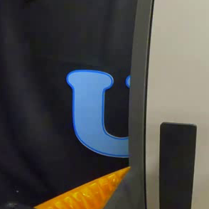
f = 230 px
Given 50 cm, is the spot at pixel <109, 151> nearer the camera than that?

no

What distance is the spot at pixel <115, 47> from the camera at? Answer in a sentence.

The photo places the spot at pixel <115, 47> at a depth of 70.2 cm.

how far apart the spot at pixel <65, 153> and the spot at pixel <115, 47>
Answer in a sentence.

Between the spot at pixel <65, 153> and the spot at pixel <115, 47>, the distance is 43.5 cm.

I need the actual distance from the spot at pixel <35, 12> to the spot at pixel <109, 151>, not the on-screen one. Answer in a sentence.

A string stretched from the spot at pixel <35, 12> to the spot at pixel <109, 151> would measure 60.2 cm.

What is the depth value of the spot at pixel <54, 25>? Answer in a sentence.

The range from the camera to the spot at pixel <54, 25> is 75.7 cm.

